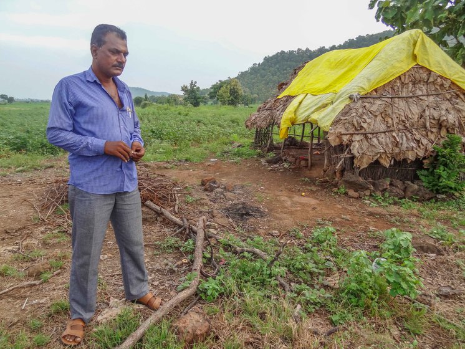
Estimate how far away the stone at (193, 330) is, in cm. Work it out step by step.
Endpoints: (180, 339), (205, 316)
Actual size ≈ 24.2 cm
Size in the image = √((205 - 180)² + (339 - 316)²) = 34 px
Focal length ≈ 290 px
Distance = focal length × actual size / size in the image = 290 × 24.2 / 34 = 206.4 cm
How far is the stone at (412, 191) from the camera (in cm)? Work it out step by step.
Endpoints: (411, 182), (411, 199)
Actual size ≈ 32.3 cm
Size in the image = 199 - 182 = 17 px
Distance = focal length × actual size / size in the image = 290 × 32.3 / 17 = 551.0 cm
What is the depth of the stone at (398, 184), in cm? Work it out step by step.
Endpoints: (391, 180), (404, 187)
Actual size ≈ 32.0 cm
Size in the image = √((404 - 391)² + (187 - 180)²) = 15 px
Distance = focal length × actual size / size in the image = 290 × 32.0 / 15 = 618.7 cm
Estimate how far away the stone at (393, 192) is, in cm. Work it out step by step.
Endpoints: (386, 190), (404, 195)
Actual size ≈ 38.1 cm
Size in the image = √((404 - 386)² + (195 - 190)²) = 19 px
Distance = focal length × actual size / size in the image = 290 × 38.1 / 19 = 581.5 cm
